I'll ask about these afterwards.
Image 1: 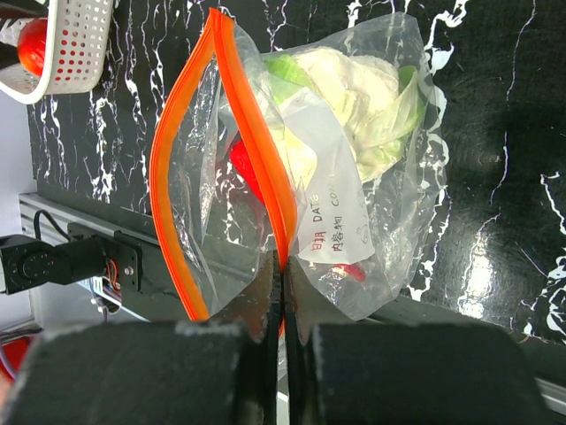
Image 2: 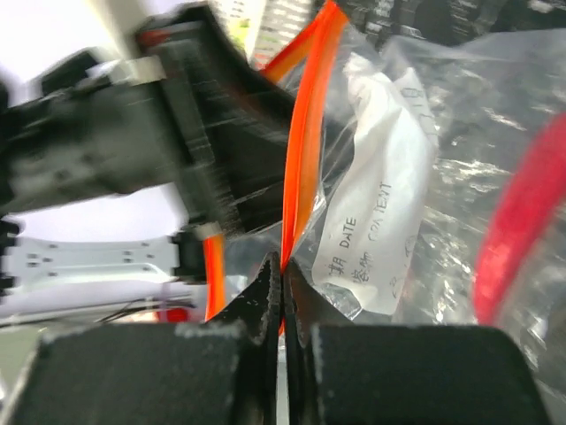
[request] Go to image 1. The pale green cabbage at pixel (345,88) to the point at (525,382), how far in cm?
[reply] 22.6 cm
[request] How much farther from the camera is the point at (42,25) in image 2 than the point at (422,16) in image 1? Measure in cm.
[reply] 34.2 cm
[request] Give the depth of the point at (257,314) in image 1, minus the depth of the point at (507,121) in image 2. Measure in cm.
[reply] -17.6 cm
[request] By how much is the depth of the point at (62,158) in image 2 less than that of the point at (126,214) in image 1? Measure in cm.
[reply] 36.0 cm
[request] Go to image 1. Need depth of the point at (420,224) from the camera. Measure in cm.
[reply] 29.4 cm
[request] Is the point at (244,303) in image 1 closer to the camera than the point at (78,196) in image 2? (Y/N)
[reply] Y
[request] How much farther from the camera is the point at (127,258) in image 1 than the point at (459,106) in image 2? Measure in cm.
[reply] 23.1 cm
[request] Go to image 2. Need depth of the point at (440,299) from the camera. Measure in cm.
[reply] 30.0 cm
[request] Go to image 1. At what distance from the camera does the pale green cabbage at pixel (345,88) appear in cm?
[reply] 23.3 cm
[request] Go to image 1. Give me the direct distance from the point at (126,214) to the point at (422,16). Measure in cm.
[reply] 46.0 cm
